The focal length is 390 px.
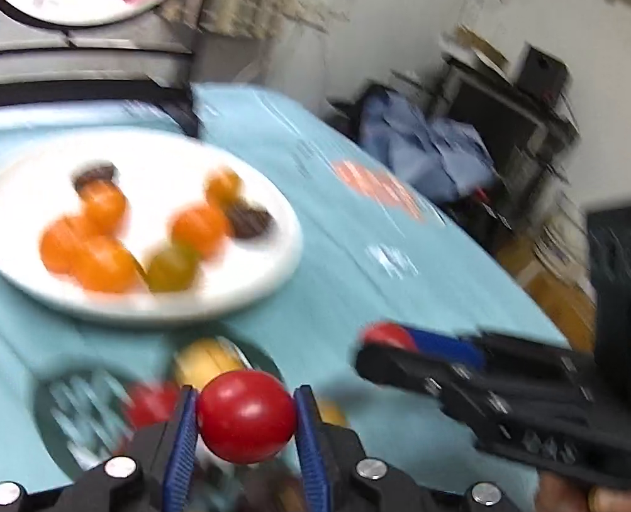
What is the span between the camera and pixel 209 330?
0.769 feet

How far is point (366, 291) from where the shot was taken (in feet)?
1.08

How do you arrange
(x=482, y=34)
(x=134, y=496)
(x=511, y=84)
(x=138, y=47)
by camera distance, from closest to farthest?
(x=134, y=496)
(x=138, y=47)
(x=511, y=84)
(x=482, y=34)

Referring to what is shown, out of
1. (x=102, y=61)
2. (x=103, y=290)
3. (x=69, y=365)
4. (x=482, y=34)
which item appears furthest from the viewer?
(x=482, y=34)

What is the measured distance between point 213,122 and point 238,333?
40.6 cm

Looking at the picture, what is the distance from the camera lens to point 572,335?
1.06 meters

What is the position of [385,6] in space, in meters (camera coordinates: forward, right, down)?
(1.276, 0.317, -0.978)

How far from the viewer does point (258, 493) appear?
0.479 ft

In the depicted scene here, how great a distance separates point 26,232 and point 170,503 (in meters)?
0.25

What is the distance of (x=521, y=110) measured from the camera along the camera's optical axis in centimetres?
125.6

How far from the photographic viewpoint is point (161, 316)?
0.625 feet

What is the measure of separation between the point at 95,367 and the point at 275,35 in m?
1.07

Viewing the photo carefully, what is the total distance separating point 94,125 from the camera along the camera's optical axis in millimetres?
416

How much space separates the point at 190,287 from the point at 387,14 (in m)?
1.51

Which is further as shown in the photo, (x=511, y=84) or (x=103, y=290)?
(x=511, y=84)

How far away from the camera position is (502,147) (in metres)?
1.32

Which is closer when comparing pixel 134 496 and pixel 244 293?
pixel 134 496

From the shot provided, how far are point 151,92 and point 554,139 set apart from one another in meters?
1.30

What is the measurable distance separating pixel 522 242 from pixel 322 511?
4.934ft

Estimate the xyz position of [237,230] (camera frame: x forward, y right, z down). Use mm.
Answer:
(300, -61, -20)

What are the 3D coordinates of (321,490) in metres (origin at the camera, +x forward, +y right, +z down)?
(0.073, 0.003, 0.050)

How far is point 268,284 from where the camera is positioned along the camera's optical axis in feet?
0.78

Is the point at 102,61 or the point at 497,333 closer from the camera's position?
the point at 497,333
